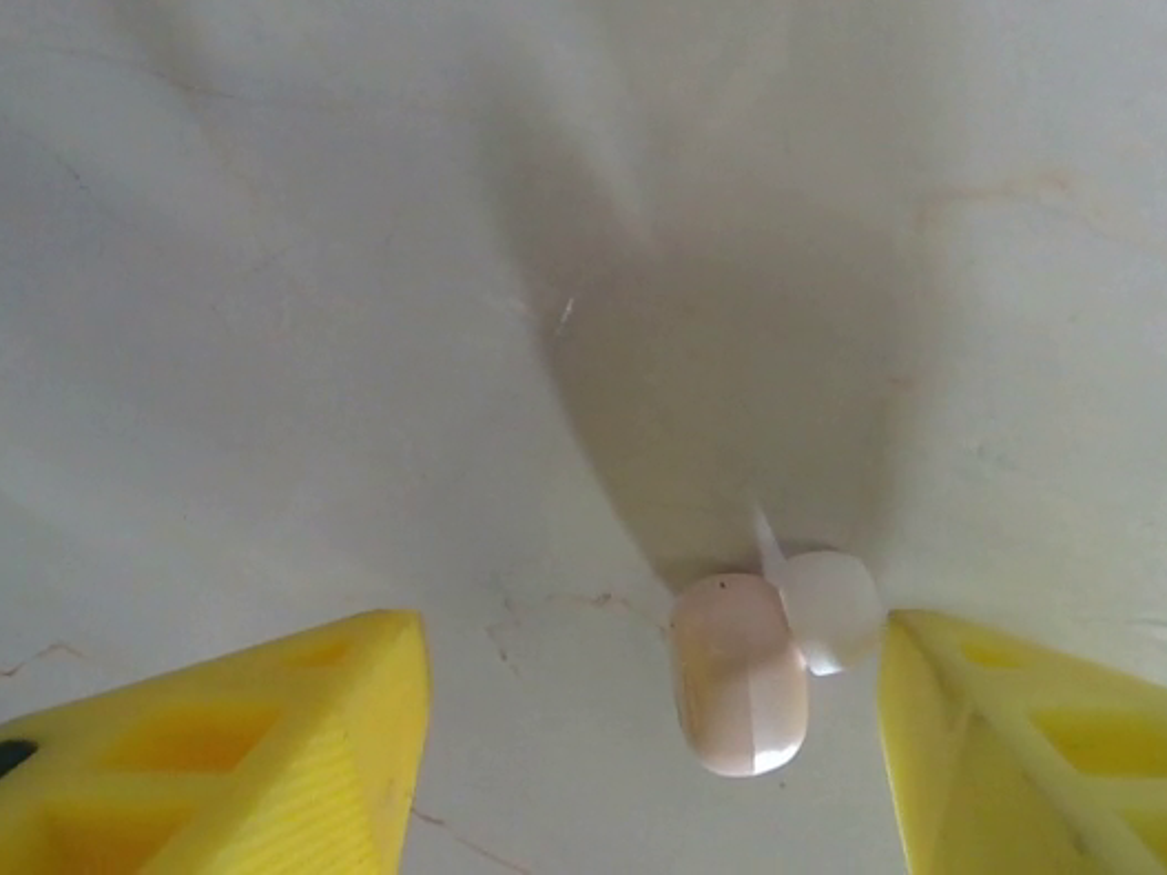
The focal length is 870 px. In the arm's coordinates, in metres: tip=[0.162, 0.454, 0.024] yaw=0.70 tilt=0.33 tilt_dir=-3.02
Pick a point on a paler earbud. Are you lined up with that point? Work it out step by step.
Paler earbud: at (831, 610)
Where the gripper would land: (664, 634)
Offset right in the picture: about 0.018 m
Offset up in the picture: about 0.003 m
Picture right, in the arm's axes = (cos(yaw), sin(yaw)) = (cos(0.70), sin(0.70)) = (0.765, 0.644)
Picture up, in the arm's axes = (-sin(yaw), cos(yaw)) = (-0.644, 0.765)
Move = offset right * picture right + offset up * picture up = 0.018 * (0.765, 0.644) + 0.003 * (-0.644, 0.765) = (0.012, 0.014) m
Target = tip + move = (0.162, 0.454) + (0.012, 0.014) = (0.174, 0.468) m
Distance to move = sqrt(0.012^2 + 0.014^2) = 0.018 m
Lined up (within 0.02 m)? 0.018 < 0.02, so yes
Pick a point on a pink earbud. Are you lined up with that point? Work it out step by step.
Pink earbud: at (738, 681)
Where the gripper would land: (664, 634)
Offset right in the picture: about 0.010 m
Offset up in the picture: about -0.001 m
Picture right, in the arm's axes = (cos(yaw), sin(yaw)) = (cos(0.70), sin(0.70)) = (0.765, 0.644)
Picture up, in the arm's axes = (-sin(yaw), cos(yaw)) = (-0.644, 0.765)
Move = offset right * picture right + offset up * picture up = 0.010 * (0.765, 0.644) + (-0.001) * (-0.644, 0.765) = (0.008, 0.006) m
Target = tip + move = (0.162, 0.454) + (0.008, 0.006) = (0.170, 0.460) m
Distance to move = sqrt(0.008^2 + 0.006^2) = 0.010 m
Lined up (within 0.02 m)? 0.010 < 0.02, so yes
